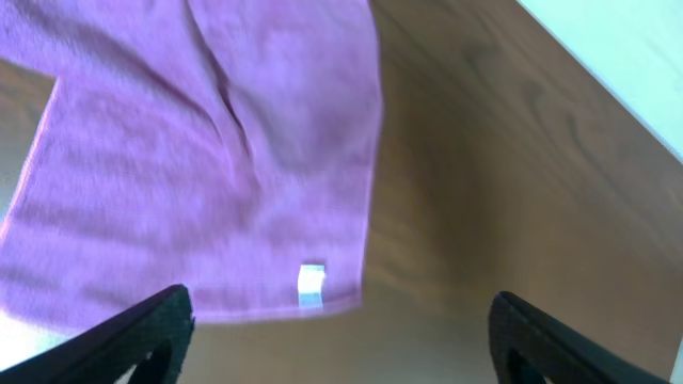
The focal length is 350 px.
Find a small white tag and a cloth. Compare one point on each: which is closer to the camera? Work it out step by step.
Small white tag: pixel (312, 272), depth ~ 30.6 cm
Cloth: pixel (195, 181), depth ~ 27.0 cm
Compare the depths: 27.0 < 30.6
Answer: cloth
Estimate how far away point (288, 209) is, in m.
0.30
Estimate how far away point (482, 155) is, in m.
0.38
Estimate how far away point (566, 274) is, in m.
0.43
